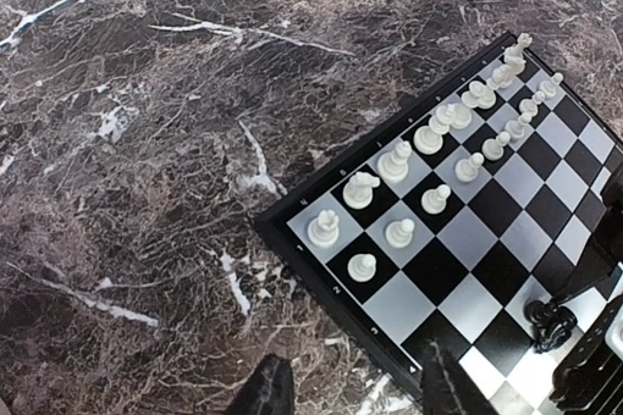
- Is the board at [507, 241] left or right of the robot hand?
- Right
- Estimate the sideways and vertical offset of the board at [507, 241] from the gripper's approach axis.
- Right by 10.1 cm, then down by 7.3 cm
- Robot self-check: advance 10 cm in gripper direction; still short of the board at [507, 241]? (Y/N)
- Y
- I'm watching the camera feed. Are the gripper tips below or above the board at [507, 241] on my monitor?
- Below
